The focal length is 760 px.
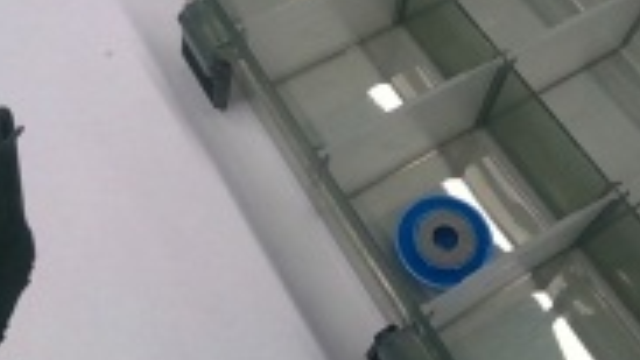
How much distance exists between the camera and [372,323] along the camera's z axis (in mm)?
231

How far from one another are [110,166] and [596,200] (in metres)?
0.149

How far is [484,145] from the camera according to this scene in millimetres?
253

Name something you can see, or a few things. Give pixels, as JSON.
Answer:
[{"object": "small blue ring", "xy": [445, 242]}]

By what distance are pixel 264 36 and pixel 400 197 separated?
67 millimetres

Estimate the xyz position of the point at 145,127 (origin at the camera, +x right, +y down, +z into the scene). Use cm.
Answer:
(-5.9, -1.8, 25.4)

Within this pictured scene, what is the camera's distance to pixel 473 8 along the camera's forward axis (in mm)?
278

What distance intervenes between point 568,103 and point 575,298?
0.069 meters

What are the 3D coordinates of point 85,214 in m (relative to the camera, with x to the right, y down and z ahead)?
(-0.074, 0.011, 0.241)

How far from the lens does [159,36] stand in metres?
0.270

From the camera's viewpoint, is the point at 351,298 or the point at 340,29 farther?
the point at 340,29

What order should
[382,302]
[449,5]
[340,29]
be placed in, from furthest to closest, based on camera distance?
1. [340,29]
2. [449,5]
3. [382,302]

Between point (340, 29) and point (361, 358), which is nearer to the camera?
point (361, 358)

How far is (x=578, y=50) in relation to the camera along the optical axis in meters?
0.252

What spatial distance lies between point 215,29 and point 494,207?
10.4 cm

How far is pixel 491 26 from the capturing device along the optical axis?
0.276 meters

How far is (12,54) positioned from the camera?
0.264 metres

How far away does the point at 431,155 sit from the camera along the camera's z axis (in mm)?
252
